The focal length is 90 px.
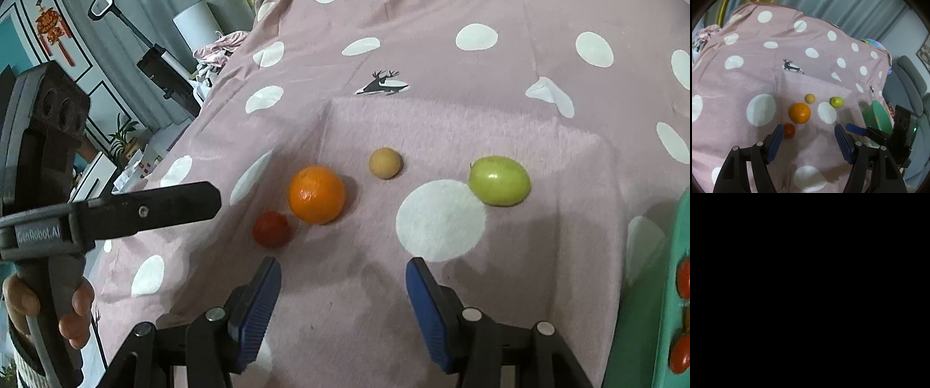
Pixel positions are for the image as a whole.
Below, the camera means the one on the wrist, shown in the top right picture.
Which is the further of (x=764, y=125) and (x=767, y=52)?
(x=767, y=52)

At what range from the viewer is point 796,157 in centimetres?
16.1

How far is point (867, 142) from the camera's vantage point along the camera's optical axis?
0.23 m

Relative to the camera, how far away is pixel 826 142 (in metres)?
0.21

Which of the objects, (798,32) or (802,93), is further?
(798,32)

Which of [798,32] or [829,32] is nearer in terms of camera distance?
[798,32]

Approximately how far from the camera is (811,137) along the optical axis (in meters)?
0.20

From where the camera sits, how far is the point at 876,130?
0.17 m

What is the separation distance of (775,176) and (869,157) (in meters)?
0.14

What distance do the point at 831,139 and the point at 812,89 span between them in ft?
0.50

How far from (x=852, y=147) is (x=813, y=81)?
22.9 cm

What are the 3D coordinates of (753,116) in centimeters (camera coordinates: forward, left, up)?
(15.5, 11.3, -3.0)

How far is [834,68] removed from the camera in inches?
17.73

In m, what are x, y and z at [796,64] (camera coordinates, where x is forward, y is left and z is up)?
(0.319, 0.052, 0.136)

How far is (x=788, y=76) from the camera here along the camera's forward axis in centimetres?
23.6

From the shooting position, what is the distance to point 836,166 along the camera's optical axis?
181mm

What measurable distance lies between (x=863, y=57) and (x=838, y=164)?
67.7 cm
